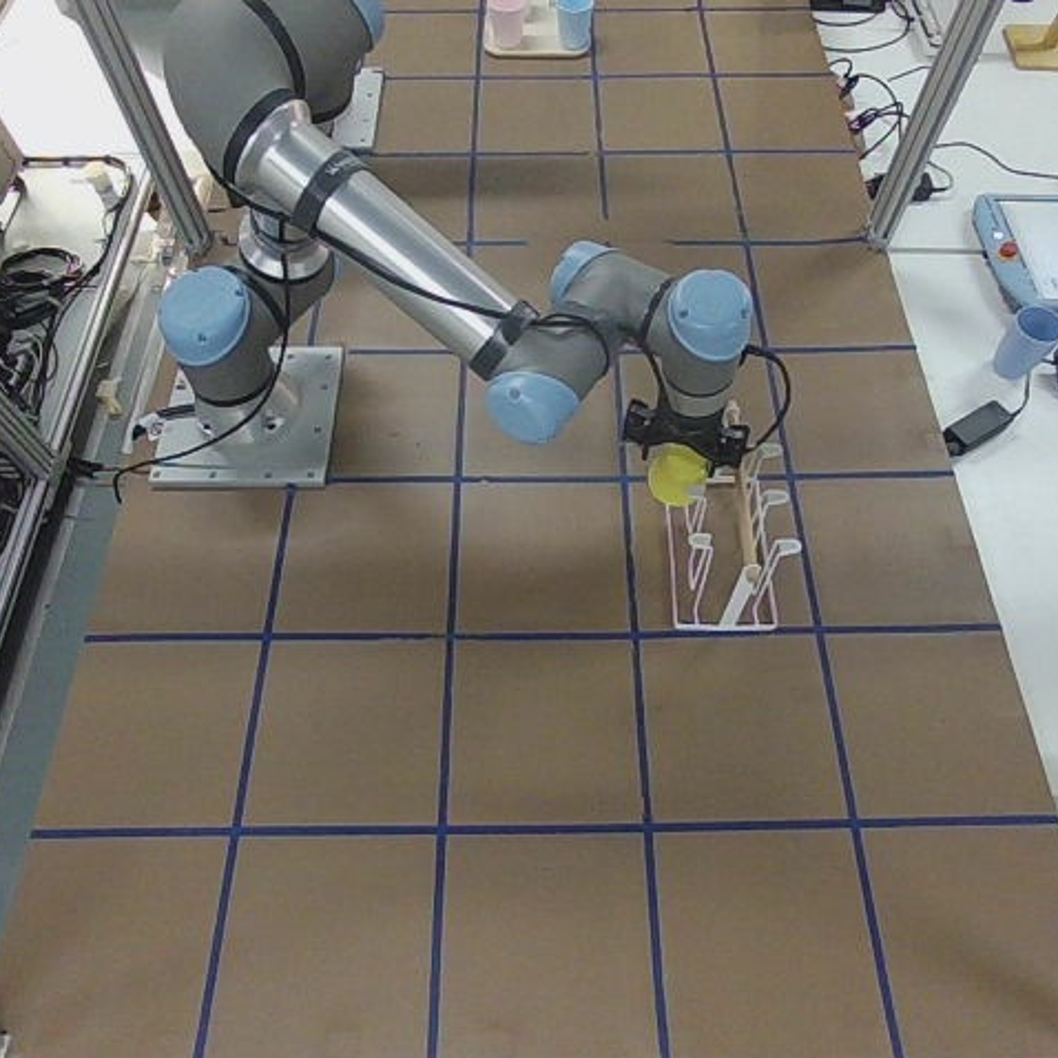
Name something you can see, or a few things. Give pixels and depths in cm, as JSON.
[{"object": "aluminium frame post", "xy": [963, 60], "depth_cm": 111.3}, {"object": "wooden stand on desk", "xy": [1054, 47], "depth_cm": 179.4}, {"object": "black power adapter", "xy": [986, 419], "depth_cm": 129.6}, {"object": "blue cup on desk", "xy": [1030, 335], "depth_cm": 129.4}]
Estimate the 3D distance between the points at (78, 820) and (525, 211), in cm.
115.3
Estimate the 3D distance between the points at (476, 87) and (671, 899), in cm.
150.5
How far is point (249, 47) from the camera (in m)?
0.67
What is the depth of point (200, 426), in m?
1.20
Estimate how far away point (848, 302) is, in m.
1.35
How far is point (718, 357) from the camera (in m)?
0.75
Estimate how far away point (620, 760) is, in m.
0.98
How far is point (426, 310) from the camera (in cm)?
71.8
